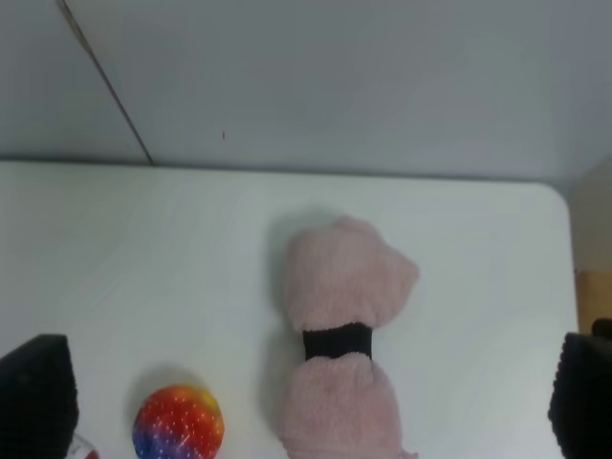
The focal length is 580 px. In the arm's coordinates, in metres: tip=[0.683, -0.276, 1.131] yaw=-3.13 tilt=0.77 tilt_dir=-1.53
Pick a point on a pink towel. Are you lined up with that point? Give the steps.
Pink towel: pixel (345, 277)
Going straight down, the gripper lands at: (307, 433)
Offset right in the picture ≈ 0.027 m
Offset up in the picture ≈ 0.103 m
Picture right, in the arm's axes = (cos(yaw), sin(yaw)) = (cos(-3.13), sin(-3.13)) = (-1.000, -0.012)
Picture up, in the arm's axes = (-sin(yaw), cos(yaw)) = (0.012, -1.000)
Move = offset right · picture right + offset up · picture up = 0.027 · (-1.000, -0.012) + 0.103 · (0.012, -1.000) = (-0.026, -0.103) m
Target = tip + move = (0.683, -0.276) + (-0.026, -0.103) = (0.657, -0.379) m
Length of the move = √((-0.026)² + (-0.103)²) = 0.106 m
Lined up (within 0.02 m)? 0.106 ≥ 0.02, so no
